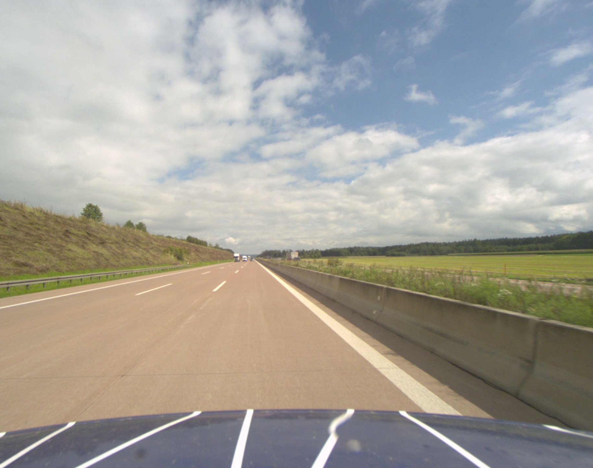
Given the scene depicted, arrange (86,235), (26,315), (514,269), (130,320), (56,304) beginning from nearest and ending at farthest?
(130,320) < (26,315) < (56,304) < (86,235) < (514,269)

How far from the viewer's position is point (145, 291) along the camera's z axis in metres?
14.8

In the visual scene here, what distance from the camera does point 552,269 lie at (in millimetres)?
63204

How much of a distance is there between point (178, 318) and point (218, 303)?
2.68 metres

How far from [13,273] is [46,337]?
19230mm

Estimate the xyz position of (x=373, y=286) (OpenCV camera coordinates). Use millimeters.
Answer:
(1905, 1392, 8013)

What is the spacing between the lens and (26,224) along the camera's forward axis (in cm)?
2800

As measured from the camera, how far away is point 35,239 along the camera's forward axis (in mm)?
25856

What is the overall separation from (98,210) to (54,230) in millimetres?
29850

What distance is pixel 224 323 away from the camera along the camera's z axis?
7268mm

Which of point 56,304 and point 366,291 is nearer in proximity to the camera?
point 366,291

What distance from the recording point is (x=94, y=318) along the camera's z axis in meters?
7.87

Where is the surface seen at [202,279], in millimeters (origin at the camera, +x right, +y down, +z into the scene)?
(-7730, 3658, 23053)

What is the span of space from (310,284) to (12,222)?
31.8m

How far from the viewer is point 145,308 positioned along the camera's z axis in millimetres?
9477

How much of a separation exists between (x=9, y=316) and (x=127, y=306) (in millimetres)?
3588

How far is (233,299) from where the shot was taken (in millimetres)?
11346

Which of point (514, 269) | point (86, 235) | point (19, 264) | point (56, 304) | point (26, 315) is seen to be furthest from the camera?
point (514, 269)

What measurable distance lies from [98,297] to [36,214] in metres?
31.2

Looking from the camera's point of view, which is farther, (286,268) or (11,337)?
(286,268)

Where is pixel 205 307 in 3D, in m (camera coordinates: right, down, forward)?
(-3.16, 2.50, 9.62)

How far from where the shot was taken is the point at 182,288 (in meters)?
16.3

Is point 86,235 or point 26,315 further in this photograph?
point 86,235
